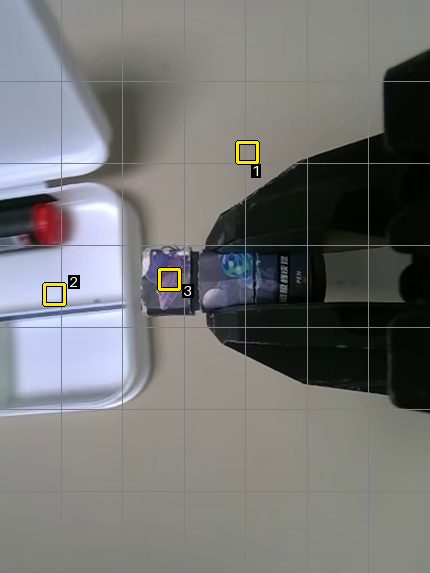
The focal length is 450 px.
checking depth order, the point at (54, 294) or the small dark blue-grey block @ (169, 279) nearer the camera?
small dark blue-grey block @ (169, 279)
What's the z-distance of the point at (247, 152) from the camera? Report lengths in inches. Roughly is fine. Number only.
7
